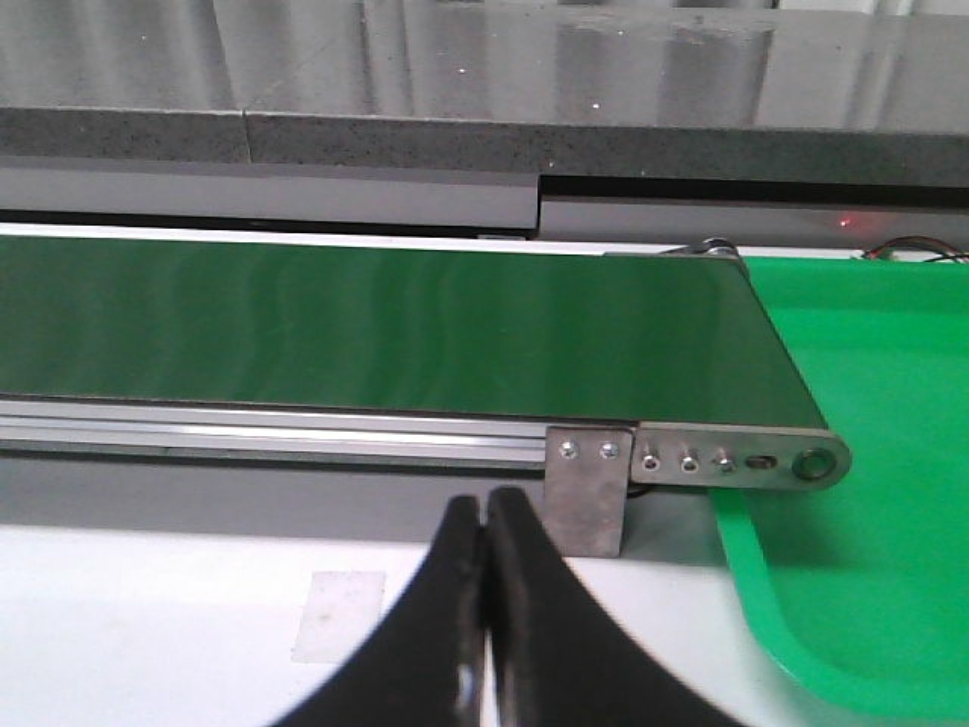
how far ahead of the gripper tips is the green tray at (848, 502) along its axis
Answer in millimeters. 205 millimeters
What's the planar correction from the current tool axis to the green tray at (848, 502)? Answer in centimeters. 16.7 centimeters to the right, 12.0 centimeters down
